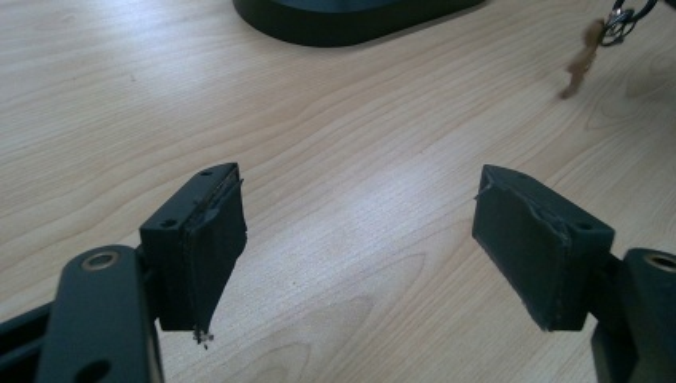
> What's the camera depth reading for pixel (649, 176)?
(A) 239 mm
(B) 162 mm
(A)
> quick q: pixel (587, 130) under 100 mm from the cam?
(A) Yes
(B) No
(B)
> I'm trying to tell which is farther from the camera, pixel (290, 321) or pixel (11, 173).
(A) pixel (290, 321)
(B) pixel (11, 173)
(B)
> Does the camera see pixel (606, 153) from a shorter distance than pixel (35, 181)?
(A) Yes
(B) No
(B)
